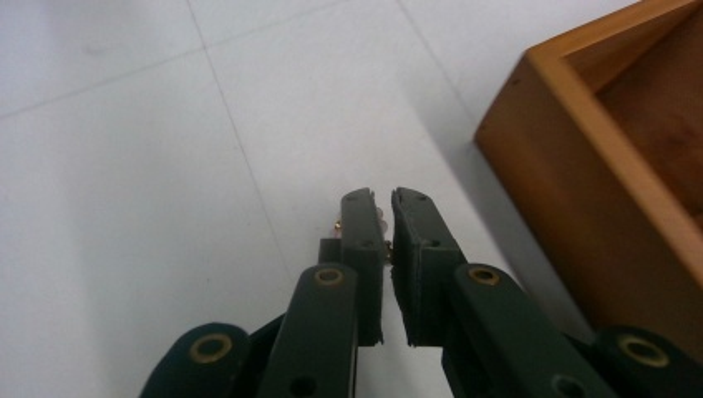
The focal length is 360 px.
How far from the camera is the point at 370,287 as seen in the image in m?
0.077

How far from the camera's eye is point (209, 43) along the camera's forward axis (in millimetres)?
163

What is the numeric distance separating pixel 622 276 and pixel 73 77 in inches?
8.66

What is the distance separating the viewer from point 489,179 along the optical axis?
0.140 meters

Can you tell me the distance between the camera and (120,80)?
0.517 feet

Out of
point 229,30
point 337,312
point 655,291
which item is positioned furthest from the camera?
point 229,30

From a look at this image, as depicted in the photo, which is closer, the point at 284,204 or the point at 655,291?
the point at 655,291

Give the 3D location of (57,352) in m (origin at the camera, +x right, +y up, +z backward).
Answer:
(-0.101, -0.053, -0.123)

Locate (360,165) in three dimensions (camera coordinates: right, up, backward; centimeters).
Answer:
(0.4, 1.3, -14.3)

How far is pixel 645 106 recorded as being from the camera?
131 mm

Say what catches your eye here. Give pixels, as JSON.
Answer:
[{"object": "small gold-coloured trinket", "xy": [382, 223]}]

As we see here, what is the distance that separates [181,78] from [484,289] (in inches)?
5.98

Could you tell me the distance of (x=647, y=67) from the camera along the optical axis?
0.412 ft

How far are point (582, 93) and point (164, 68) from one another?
16.0 cm

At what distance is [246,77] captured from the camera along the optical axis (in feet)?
0.516

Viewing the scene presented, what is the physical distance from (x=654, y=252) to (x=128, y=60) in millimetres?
203

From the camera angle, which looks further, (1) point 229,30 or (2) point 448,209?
(1) point 229,30

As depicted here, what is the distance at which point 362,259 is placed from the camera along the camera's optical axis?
76 millimetres
